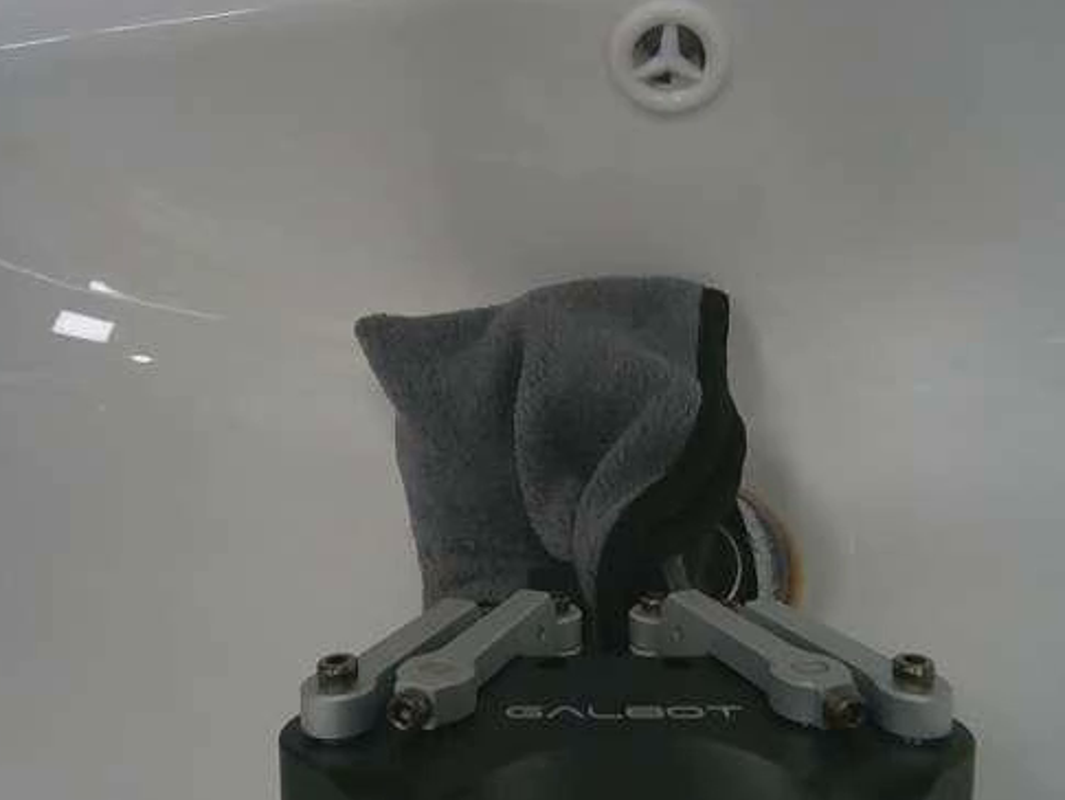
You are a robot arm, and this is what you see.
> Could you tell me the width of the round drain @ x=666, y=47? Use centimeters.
Approximately 2.7 centimeters
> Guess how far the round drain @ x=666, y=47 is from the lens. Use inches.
Approximately 7.8 inches
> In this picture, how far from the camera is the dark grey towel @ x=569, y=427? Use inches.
Approximately 7.3 inches
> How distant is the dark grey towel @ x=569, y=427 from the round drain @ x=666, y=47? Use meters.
Approximately 0.092 meters
